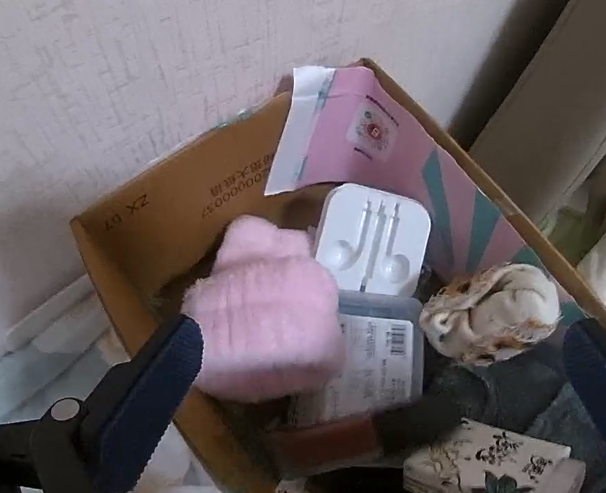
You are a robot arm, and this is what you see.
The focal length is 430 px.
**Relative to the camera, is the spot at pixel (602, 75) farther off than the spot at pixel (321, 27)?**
Yep

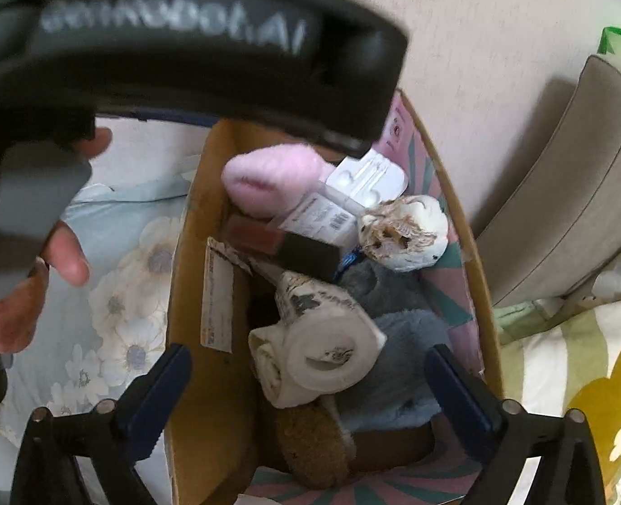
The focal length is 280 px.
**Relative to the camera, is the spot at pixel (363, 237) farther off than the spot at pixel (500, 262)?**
Nope

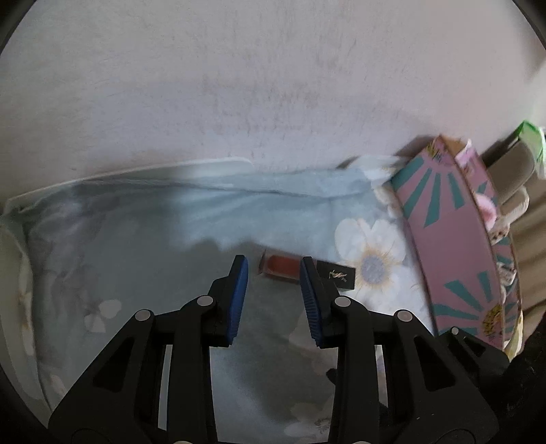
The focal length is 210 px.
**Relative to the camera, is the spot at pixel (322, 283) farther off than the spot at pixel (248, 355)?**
Nope

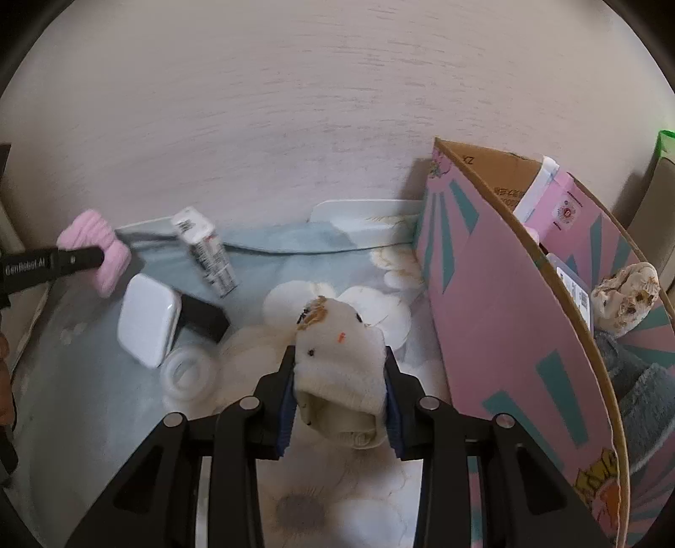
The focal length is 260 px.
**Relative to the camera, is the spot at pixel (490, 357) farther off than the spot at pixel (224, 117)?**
Nope

